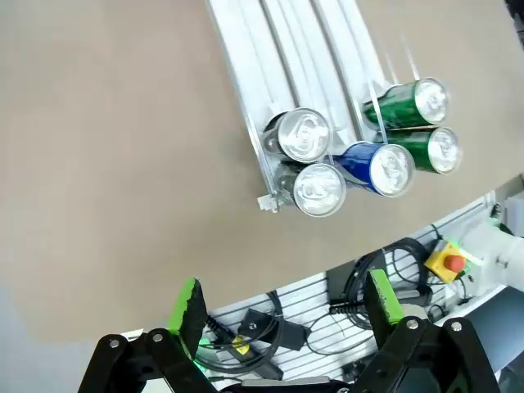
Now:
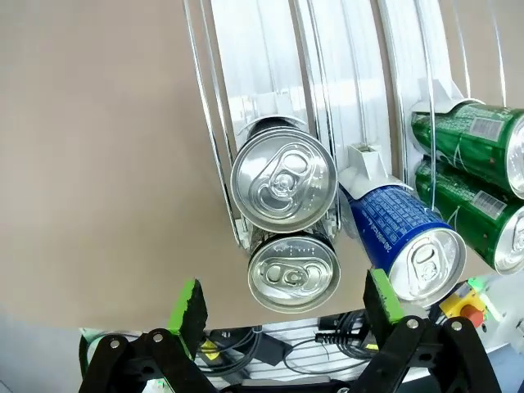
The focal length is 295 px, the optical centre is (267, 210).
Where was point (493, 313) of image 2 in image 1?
[473, 260]
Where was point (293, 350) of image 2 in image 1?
[312, 332]
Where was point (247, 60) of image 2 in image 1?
[254, 87]
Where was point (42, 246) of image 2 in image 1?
[93, 254]
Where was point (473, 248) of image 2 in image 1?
[420, 167]
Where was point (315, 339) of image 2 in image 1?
[329, 312]
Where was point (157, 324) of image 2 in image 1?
hidden
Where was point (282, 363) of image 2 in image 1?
[305, 347]
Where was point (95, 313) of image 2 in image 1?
[144, 309]
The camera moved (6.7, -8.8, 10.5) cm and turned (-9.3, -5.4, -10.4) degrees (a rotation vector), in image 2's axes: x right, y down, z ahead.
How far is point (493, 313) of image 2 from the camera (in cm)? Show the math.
Match in image 1: (473, 260)
Lens distortion: too large to triangulate
Depth by eye ~ 45.0 cm
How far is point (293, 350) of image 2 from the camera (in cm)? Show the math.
Match in image 1: (312, 332)
Lens distortion: too large to triangulate
Depth by eye ~ 54.9 cm
